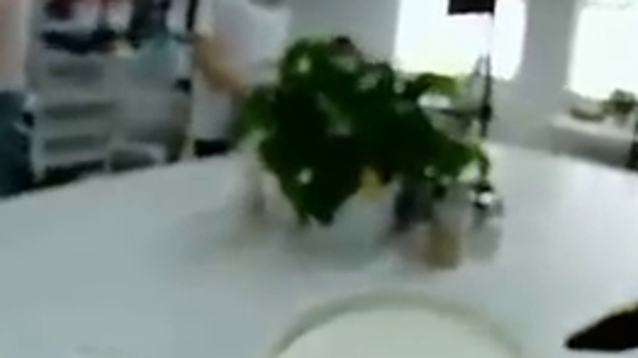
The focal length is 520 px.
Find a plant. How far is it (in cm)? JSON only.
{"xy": [342, 127], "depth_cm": 67.3}
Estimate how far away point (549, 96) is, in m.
5.241
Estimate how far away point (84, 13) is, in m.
4.208
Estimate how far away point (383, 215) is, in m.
0.816
